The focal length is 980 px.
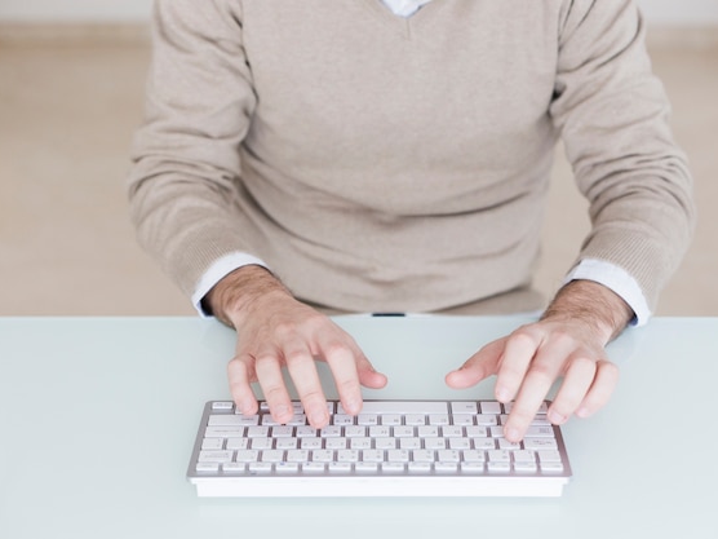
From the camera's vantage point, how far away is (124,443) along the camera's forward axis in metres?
0.81

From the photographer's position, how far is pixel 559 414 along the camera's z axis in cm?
80

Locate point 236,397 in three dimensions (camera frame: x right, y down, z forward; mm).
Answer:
(-102, 107, 818)

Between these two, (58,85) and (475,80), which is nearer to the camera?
(475,80)

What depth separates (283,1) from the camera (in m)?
1.21

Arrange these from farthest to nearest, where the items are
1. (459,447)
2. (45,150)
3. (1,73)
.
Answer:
(1,73)
(45,150)
(459,447)

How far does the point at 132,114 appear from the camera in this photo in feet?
11.5

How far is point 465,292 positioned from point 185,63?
495 mm

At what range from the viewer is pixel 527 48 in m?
1.22

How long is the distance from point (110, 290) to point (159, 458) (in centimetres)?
177

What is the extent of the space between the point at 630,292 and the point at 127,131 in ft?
8.68

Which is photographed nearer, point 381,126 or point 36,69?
point 381,126

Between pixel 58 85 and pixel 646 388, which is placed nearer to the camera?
pixel 646 388

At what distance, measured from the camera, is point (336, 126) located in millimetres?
1269

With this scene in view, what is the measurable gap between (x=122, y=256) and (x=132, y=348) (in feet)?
5.71

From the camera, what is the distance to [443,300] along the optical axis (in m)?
1.38

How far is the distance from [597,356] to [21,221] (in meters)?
2.24

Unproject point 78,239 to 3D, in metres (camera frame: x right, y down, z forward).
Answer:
(-0.77, -0.08, 2.71)

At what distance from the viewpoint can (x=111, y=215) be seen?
2.83 meters

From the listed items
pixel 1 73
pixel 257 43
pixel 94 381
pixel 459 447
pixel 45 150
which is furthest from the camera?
pixel 1 73

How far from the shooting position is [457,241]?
1365 millimetres

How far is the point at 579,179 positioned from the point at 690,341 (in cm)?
37

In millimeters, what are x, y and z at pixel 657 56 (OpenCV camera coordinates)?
(1219, -869, 3975)
